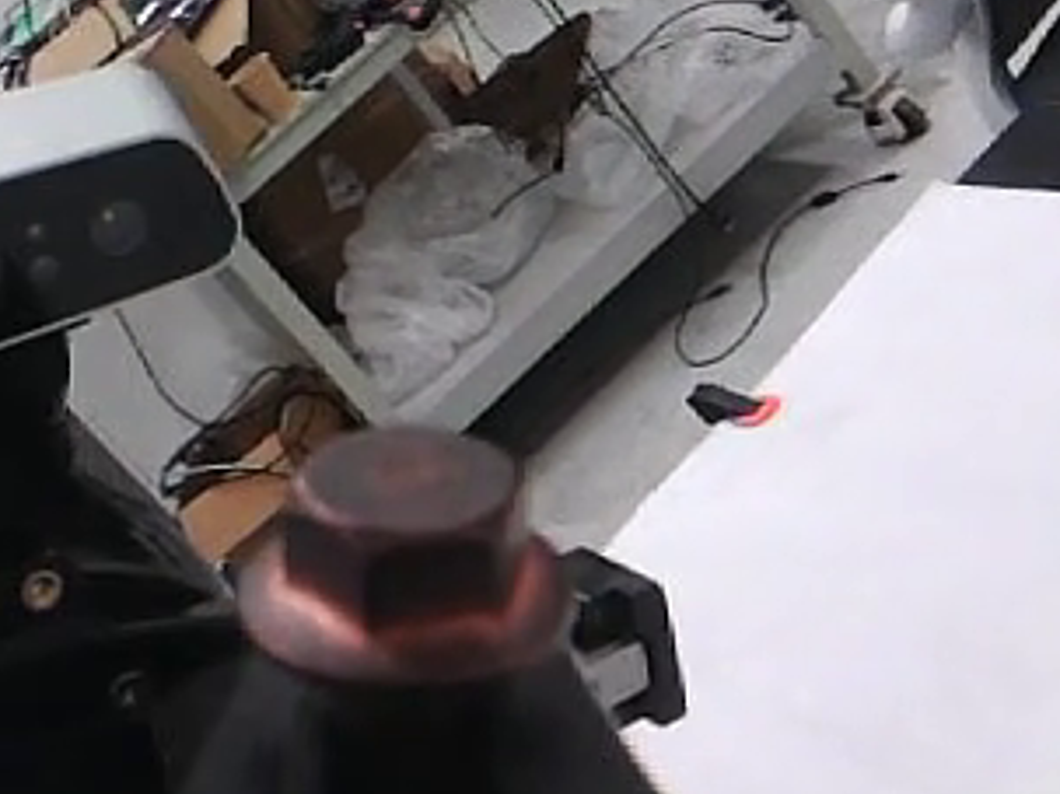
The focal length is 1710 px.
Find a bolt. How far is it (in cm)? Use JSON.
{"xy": [400, 571], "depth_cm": 9.2}
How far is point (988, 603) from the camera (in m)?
0.625
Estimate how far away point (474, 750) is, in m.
0.096
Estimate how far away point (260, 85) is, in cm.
243.0
